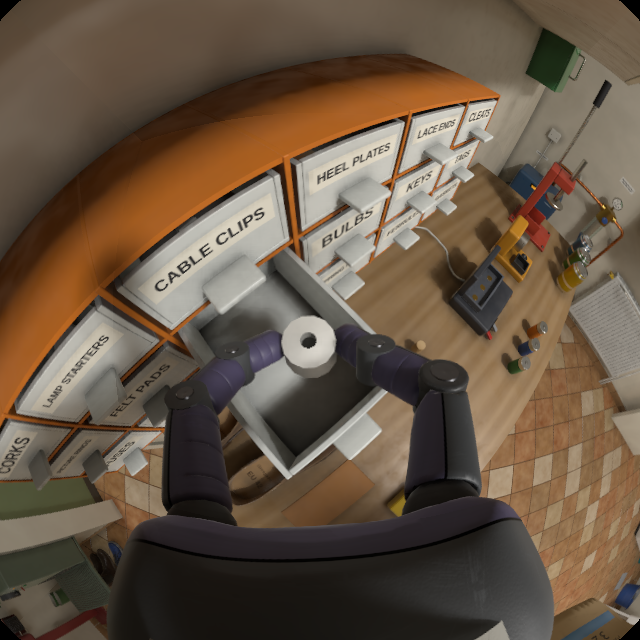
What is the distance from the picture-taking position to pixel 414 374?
0.299 feet

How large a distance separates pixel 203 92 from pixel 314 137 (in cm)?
14.5

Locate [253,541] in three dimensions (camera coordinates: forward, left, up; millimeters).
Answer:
(33, 11, -38)

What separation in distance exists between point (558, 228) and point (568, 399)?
4.119 feet

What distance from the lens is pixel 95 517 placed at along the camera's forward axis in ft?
2.736

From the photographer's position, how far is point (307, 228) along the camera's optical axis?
0.173 m

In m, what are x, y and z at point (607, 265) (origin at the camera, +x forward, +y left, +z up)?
(0.966, -1.902, 0.361)

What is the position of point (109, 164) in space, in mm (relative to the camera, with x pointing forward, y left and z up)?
(120, 148, 109)

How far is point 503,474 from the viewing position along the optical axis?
1166mm

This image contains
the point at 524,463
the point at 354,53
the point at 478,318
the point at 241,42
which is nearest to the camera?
the point at 241,42

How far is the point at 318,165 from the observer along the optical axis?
5.03 inches

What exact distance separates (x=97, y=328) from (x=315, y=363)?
0.358ft

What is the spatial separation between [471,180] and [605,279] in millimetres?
1437

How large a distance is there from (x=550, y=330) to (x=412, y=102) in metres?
0.757

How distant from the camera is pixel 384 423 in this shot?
49.3 cm

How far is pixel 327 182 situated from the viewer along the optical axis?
144 millimetres

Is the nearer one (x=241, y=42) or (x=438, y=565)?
(x=438, y=565)

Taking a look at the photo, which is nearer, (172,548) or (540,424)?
(172,548)

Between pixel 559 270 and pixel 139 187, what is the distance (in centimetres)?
107.2

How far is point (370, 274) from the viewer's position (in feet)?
2.014

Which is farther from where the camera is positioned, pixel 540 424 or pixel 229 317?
pixel 540 424

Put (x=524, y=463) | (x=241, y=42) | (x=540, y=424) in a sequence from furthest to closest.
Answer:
(x=540, y=424) > (x=524, y=463) > (x=241, y=42)

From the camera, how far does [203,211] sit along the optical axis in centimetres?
17.4
